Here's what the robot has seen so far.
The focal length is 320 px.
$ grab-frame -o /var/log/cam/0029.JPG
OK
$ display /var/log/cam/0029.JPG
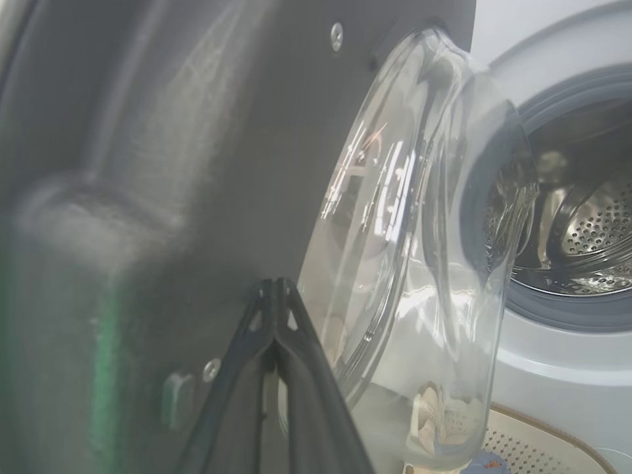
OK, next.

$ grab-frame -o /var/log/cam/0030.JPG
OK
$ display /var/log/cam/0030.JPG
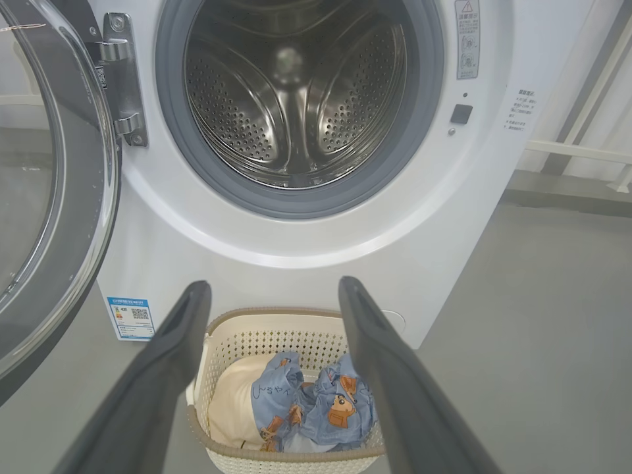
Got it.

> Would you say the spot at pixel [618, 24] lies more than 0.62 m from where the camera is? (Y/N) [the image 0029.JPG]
N
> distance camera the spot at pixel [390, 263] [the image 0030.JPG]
About 0.52 m.
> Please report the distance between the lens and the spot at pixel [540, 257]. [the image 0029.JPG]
It's 0.47 m away.
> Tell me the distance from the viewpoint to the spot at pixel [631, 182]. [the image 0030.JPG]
Around 1.36 m.
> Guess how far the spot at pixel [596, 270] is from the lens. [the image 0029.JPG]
Roughly 0.45 m from the viewpoint.
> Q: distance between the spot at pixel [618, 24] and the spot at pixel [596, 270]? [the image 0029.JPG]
About 0.29 m, straight-line.
